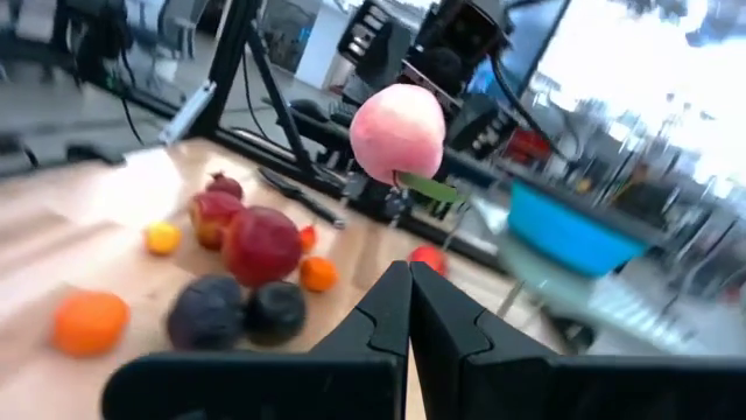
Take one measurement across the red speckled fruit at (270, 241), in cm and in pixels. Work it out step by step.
True size ≈ 7.6 cm
Edges: (223, 256), (298, 233)
Size in the image = √((298 − 223)² + (256 − 233)²) = 78 px
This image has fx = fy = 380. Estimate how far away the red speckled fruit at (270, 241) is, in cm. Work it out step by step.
Depth = focal length × true size ÷ size in the image = 380 × 7.6 ÷ 78 = 37.0 cm
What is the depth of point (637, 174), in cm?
403.8
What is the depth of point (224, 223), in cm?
40.2
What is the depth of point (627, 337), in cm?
37.1
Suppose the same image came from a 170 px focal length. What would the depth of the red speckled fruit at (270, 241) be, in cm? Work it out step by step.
Depth = focal length × true size ÷ size in the image = 170 × 7.6 ÷ 78 = 16.6 cm
